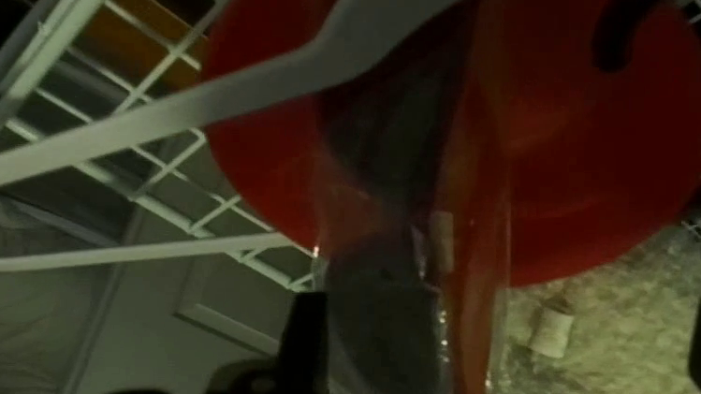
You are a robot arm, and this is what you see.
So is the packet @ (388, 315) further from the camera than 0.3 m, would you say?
No
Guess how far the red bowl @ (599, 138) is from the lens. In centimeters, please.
16
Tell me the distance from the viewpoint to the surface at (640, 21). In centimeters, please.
13
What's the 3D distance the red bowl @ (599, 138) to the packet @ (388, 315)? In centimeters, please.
6
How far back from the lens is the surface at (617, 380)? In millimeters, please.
206
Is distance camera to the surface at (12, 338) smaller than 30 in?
No
